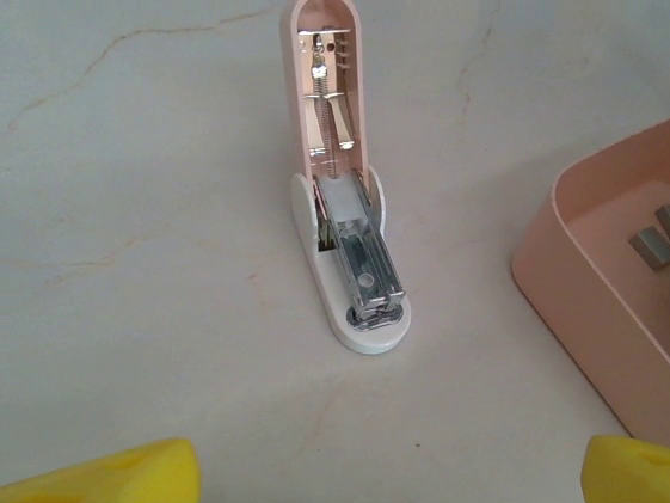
**Do you know how far the fingertips are from the pink tray at (619, 310), in centimetres?**
~8.8 cm.

**Tell me the up/down offset of the small stapler at (338, 197) relative to the end effector's line of sight in the wrist image. Give it in centimetres.**
3.0 cm up.

**The gripper needs to line up with the small stapler at (338, 197); what side-to-side move does that take, in centimetres?**
1.7 cm left.

**How far should I advance the hand so its fingertips are level with the small stapler at (338, 197), in centimetres?**
~8.8 cm.

